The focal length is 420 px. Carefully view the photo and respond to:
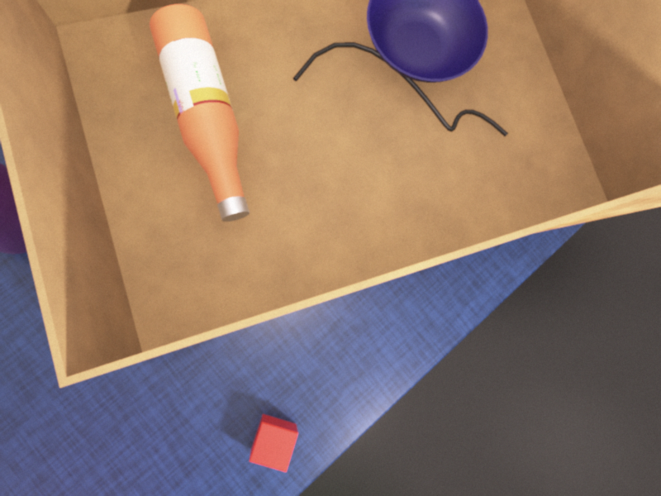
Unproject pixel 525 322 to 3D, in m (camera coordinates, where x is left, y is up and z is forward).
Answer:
(-0.568, -0.217, 1.225)

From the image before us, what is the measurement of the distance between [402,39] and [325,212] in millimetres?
251

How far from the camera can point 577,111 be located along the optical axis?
0.548m

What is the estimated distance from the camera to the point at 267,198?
1.594ft

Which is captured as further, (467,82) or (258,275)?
(467,82)

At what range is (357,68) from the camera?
1.733ft

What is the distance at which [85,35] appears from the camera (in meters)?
0.489

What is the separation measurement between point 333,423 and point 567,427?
103.8 cm

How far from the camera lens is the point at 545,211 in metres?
0.531

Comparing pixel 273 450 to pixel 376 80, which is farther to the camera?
pixel 376 80

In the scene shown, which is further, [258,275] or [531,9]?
[531,9]

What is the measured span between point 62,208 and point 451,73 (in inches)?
17.63

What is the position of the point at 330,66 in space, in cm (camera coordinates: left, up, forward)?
(0.1, 22.5, 52.4)

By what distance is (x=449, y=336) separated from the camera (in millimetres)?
491

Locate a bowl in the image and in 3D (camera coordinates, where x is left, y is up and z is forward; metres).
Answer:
(428, 36), at (-0.126, 0.273, 0.545)

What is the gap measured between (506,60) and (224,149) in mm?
392

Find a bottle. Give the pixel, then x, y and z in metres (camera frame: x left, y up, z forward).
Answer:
[201, 102], at (0.132, 0.149, 0.432)

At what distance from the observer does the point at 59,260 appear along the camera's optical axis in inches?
12.55

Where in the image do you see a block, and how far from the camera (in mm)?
(273,443), 412 mm

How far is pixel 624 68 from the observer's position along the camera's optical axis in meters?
0.472
